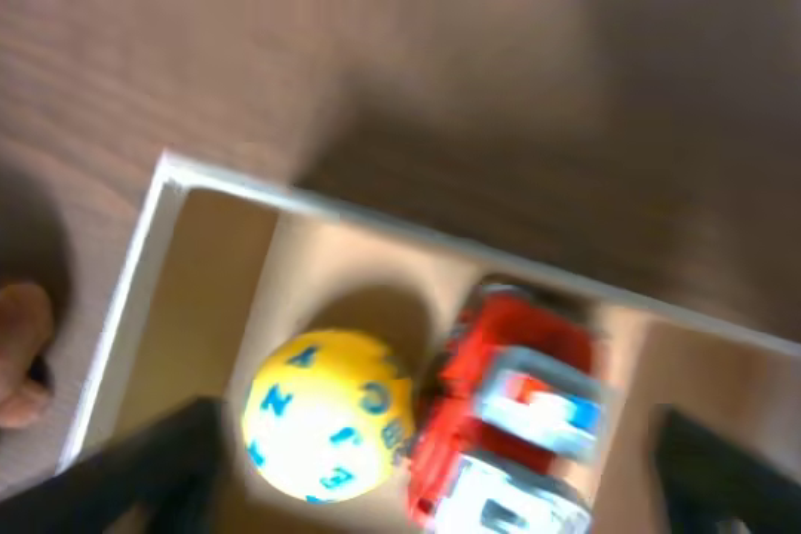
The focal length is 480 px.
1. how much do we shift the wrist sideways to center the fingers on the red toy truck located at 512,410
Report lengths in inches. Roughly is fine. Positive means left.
-1
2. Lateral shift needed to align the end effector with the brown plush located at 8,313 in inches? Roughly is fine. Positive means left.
7
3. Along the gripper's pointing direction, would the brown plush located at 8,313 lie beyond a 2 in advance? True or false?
true
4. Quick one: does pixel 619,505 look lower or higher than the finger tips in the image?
lower
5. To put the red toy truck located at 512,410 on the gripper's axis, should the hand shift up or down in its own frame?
down
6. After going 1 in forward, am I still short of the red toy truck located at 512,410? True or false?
true
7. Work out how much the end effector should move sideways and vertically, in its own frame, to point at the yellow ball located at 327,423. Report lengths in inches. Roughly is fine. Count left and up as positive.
[1, -2]
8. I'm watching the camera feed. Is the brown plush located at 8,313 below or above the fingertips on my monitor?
above
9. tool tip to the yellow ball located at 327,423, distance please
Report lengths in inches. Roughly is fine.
4
